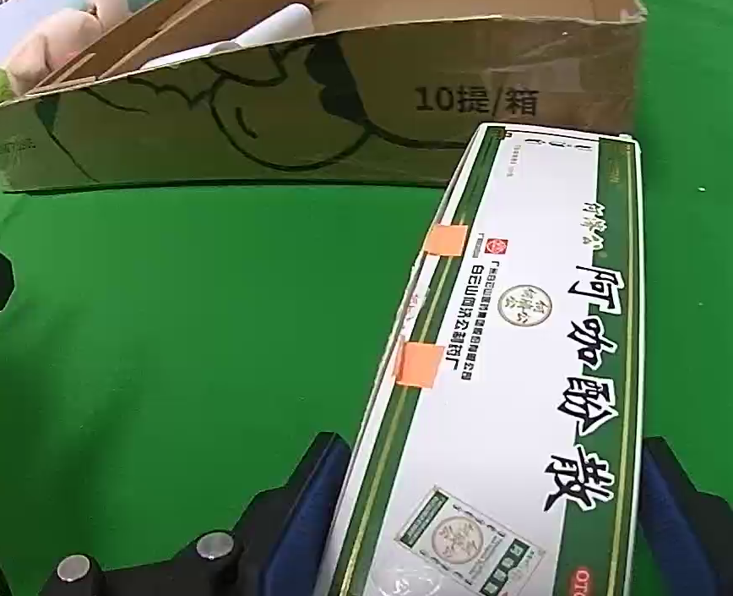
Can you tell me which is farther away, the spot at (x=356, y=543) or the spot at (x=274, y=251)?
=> spot at (x=274, y=251)
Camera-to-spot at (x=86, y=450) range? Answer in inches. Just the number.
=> 5.9
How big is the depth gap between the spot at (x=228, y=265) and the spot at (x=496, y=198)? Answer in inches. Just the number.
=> 2.4
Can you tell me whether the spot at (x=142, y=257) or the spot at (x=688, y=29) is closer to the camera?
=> spot at (x=142, y=257)
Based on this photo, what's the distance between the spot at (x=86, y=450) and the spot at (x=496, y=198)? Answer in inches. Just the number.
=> 5.9
